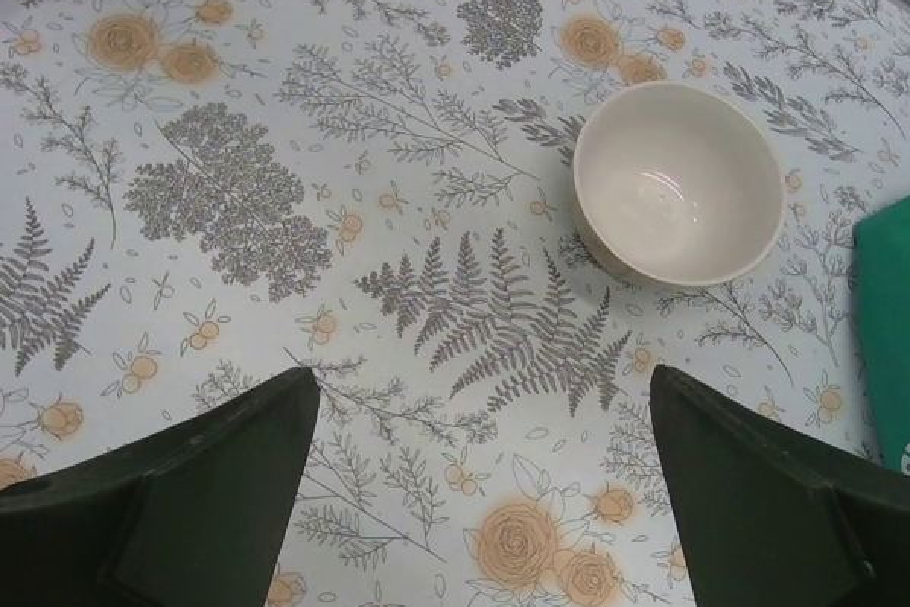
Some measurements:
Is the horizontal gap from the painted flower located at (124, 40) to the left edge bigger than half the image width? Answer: no
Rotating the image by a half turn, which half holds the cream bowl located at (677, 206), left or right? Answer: left
